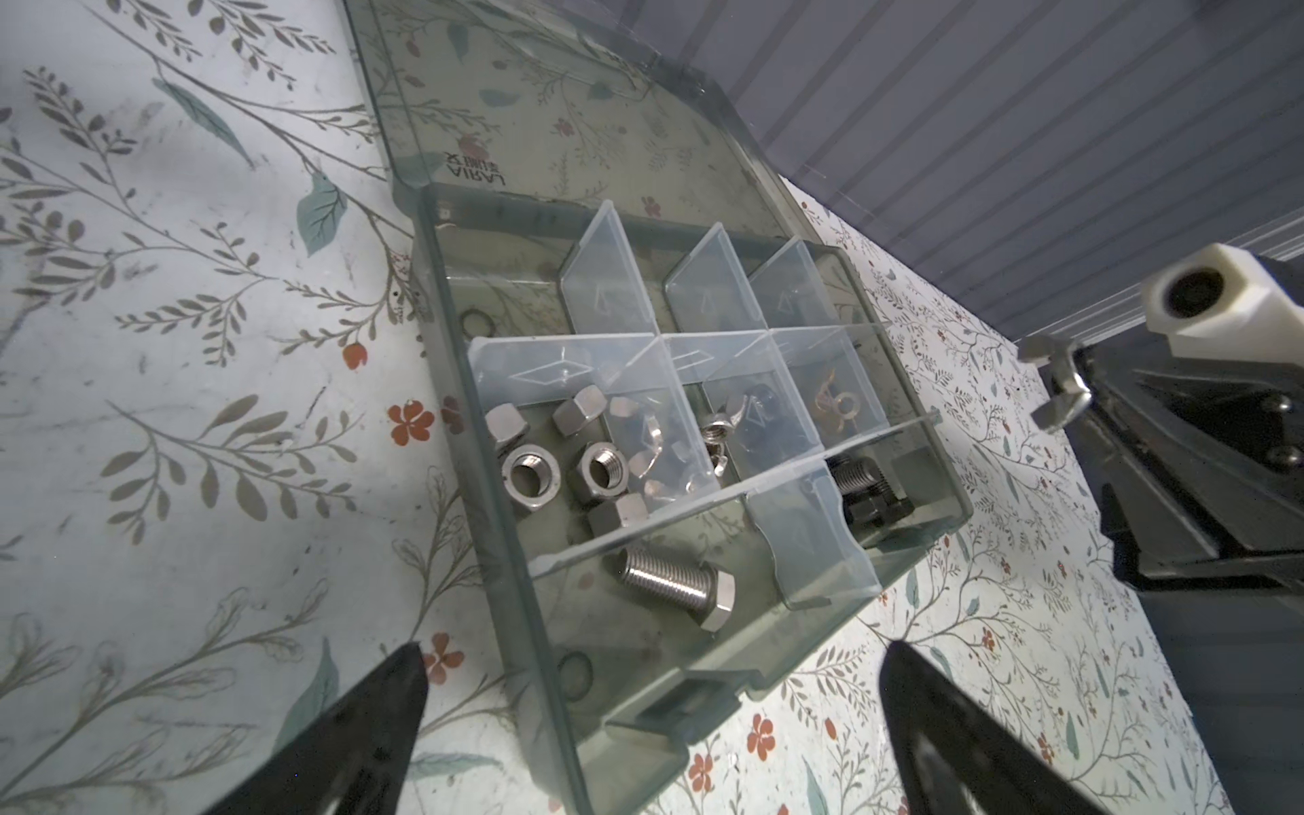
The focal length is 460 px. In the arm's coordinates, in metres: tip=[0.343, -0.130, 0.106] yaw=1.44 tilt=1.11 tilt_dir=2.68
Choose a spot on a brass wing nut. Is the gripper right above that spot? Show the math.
Brass wing nut: at (837, 403)
Spot straight below the gripper: (526, 679)
Error right in the picture ≈ 0.168 m
Error up in the picture ≈ 0.140 m
Picture right, in the arm's axes = (cos(yaw), sin(yaw)) = (cos(1.44), sin(1.44)) = (0.130, 0.991)
Picture up, in the arm's axes = (-sin(yaw), cos(yaw)) = (-0.991, 0.130)
Move = error right · picture right + error up · picture up = 0.168 · (0.130, 0.991) + 0.140 · (-0.991, 0.130) = (-0.117, 0.185) m
Goal = tip + move = (0.343, -0.130) + (-0.117, 0.185) = (0.226, 0.055) m
Length of the move = √((-0.117)² + 0.185²) = 0.219 m
Lined up (within 0.02 m)? 0.219 ≥ 0.02, so no
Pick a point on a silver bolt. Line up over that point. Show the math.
Silver bolt: at (677, 585)
Spot straight below the gripper: (526, 679)
Error right in the picture ≈ 0.057 m
Error up in the picture ≈ 0.033 m
Picture right, in the arm's axes = (cos(yaw), sin(yaw)) = (cos(1.44), sin(1.44)) = (0.130, 0.991)
Picture up, in the arm's axes = (-sin(yaw), cos(yaw)) = (-0.991, 0.130)
Move = error right · picture right + error up · picture up = 0.057 · (0.130, 0.991) + 0.033 · (-0.991, 0.130) = (-0.025, 0.061) m
Goal = tip + move = (0.343, -0.130) + (-0.025, 0.061) = (0.318, -0.069) m
Length of the move = √((-0.025)² + 0.061²) = 0.066 m
Lined up before moving (within 0.02 m)? 0.066 ≥ 0.02, so no
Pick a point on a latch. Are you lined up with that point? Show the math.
Latch: at (669, 713)
Spot straight below the gripper: (526, 679)
Error right in the picture ≈ 0.045 m
Error up in the picture ≈ -0.009 m
Picture right, in the arm's axes = (cos(yaw), sin(yaw)) = (cos(1.44), sin(1.44)) = (0.130, 0.991)
Picture up, in the arm's axes = (-sin(yaw), cos(yaw)) = (-0.991, 0.130)
Move = error right · picture right + error up · picture up = 0.045 · (0.130, 0.991) + (-0.009) · (-0.991, 0.130) = (0.015, 0.043) m
Goal = tip + move = (0.343, -0.130) + (0.015, 0.043) = (0.358, -0.087) m
Length of the move = √(0.015² + 0.043²) = 0.046 m
Lined up (within 0.02 m)? 0.046 ≥ 0.02, so no
